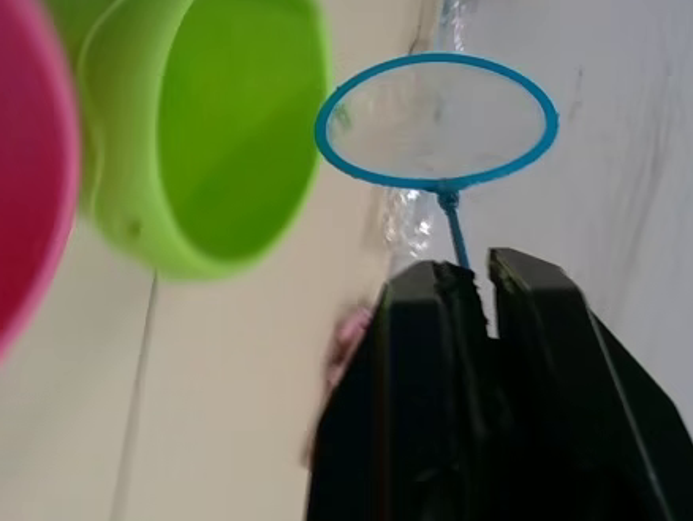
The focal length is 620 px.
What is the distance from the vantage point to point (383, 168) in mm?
180

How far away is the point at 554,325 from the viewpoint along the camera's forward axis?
0.07 m

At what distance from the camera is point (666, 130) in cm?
64.7

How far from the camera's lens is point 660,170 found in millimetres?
652

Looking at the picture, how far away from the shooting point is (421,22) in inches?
25.07

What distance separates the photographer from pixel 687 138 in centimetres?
63.7

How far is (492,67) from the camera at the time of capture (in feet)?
0.69

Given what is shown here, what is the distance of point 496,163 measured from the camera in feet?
0.58

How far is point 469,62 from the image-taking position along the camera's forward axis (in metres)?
0.21

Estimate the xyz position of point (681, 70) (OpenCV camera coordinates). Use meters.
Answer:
(0.363, -0.207, 0.637)

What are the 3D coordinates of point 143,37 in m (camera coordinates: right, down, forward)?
(-0.052, -0.058, 0.165)

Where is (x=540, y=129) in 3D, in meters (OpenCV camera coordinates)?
(0.058, -0.040, 0.182)
